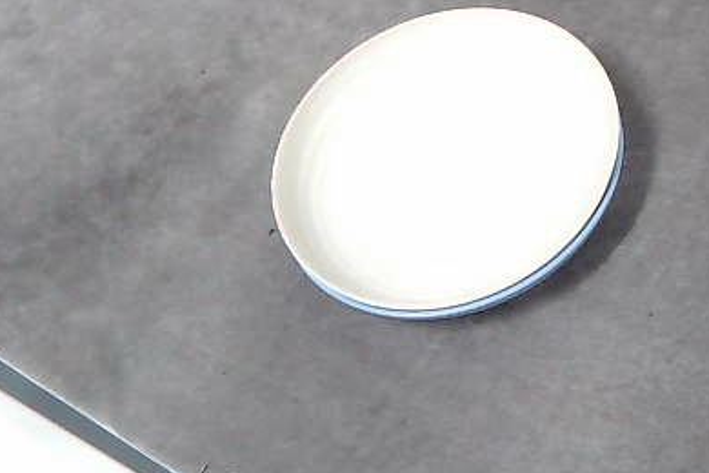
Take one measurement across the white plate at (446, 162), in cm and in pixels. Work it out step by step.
True size ~ 19.9 cm
Edge pixels: (286, 245), (610, 83)
Size in pixels = sqrt((610 - 286)**2 + (245 - 83)**2) = 362 px
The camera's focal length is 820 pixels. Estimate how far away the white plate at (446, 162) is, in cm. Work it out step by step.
Depth = focal length * true size / size in pixels = 820 * 19.9 / 362 = 45.1 cm
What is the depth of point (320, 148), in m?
0.508
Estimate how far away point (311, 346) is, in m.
0.461
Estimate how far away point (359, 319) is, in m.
0.461
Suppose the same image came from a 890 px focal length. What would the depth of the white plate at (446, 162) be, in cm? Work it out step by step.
Depth = focal length * true size / size in pixels = 890 * 19.9 / 362 = 48.9 cm
